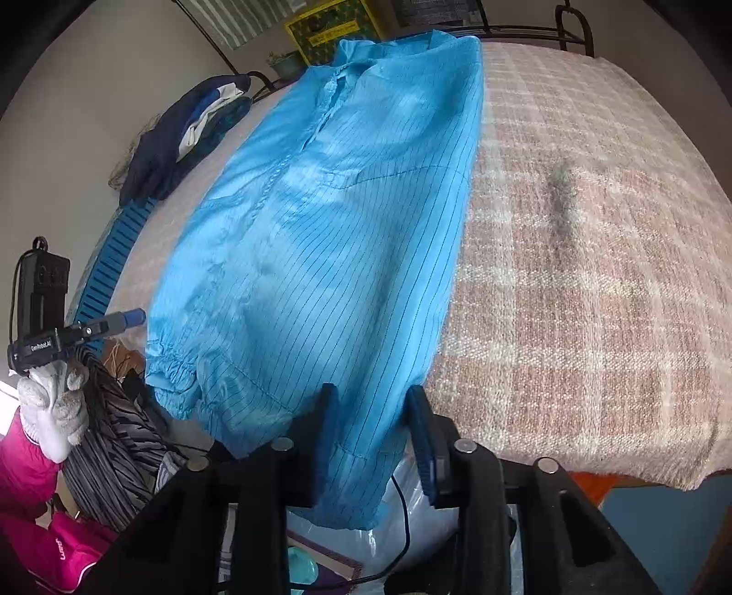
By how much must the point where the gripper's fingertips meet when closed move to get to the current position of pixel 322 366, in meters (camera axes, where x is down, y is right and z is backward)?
(-0.012, -0.024, -0.010)

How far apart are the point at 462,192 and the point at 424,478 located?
0.14 m

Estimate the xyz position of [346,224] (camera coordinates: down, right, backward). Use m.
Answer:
(-0.061, -0.014, -0.177)

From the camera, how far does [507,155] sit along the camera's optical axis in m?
0.17

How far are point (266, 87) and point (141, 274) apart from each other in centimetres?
132.2

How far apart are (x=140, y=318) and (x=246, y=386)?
0.951 ft

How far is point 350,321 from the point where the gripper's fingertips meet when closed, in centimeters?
3.9

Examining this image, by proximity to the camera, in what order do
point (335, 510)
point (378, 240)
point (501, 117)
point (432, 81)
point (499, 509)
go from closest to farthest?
point (499, 509)
point (335, 510)
point (378, 240)
point (501, 117)
point (432, 81)

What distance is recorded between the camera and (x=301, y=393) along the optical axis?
0.14 meters

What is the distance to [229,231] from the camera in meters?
0.22

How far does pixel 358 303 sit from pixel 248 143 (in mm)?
292

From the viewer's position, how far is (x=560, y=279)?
0.420 ft

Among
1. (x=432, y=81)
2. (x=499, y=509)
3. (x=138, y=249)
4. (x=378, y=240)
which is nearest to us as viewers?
(x=499, y=509)

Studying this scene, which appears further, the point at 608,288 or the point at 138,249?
the point at 138,249

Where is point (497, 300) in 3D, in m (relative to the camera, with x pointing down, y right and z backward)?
(-0.009, 0.069, -0.139)

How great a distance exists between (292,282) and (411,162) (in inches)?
4.36

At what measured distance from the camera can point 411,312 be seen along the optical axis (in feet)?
0.39

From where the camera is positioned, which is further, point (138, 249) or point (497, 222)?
point (138, 249)

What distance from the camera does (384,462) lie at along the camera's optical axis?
0.11 m

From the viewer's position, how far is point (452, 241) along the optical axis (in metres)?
0.13

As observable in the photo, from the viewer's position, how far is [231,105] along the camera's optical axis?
1.573ft

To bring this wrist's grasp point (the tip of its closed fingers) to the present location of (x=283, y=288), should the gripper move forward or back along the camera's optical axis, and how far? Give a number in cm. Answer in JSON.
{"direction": "forward", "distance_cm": 3.7}

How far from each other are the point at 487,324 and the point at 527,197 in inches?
3.78

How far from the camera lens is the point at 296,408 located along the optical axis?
0.14m

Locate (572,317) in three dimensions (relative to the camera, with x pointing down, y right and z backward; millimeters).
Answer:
(0, 107, -119)

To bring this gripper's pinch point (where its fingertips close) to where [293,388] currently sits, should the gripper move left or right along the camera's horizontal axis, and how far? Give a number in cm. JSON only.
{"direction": "left", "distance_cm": 4.1}

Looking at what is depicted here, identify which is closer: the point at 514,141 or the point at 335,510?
the point at 335,510
